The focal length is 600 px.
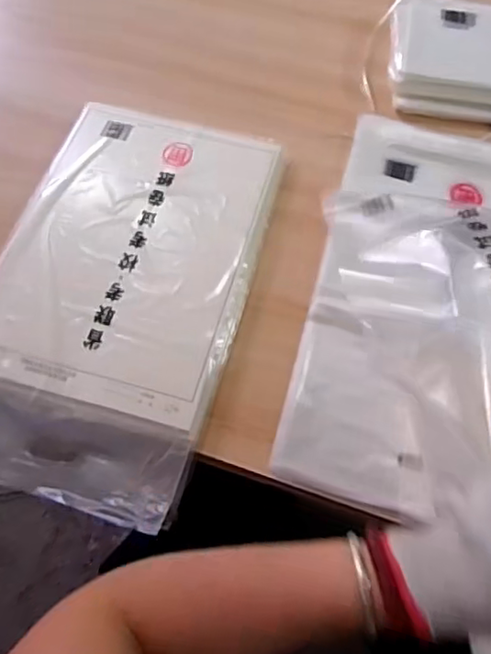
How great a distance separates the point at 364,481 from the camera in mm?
589

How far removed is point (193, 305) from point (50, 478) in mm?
221

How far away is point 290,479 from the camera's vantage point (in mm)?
596

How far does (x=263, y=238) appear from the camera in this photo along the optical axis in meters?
0.71

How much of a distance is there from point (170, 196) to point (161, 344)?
0.621 feet

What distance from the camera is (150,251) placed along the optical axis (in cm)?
67.9

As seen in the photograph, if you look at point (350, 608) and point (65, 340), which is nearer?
point (350, 608)

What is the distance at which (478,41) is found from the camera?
0.80 metres

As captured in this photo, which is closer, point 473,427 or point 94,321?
point 473,427

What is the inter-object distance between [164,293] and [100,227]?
0.381 ft

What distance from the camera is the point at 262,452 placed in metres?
0.60

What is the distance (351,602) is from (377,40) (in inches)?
29.97

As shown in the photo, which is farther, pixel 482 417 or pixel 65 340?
pixel 65 340

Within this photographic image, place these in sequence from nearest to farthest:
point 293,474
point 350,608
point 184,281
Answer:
1. point 350,608
2. point 293,474
3. point 184,281

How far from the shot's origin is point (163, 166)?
2.385 ft

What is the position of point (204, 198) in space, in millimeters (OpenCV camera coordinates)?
(-50, -156, 706)

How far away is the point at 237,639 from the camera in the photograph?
36.3 cm

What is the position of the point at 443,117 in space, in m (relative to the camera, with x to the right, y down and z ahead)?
(0.272, -0.288, 0.790)

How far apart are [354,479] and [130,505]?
0.692 ft

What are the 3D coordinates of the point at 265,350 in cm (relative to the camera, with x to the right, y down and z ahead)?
(2.2, 2.3, 65.4)

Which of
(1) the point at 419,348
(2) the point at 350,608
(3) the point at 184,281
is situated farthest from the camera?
(3) the point at 184,281

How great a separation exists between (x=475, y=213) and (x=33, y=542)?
115.9 cm

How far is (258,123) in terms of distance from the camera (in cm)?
80.0
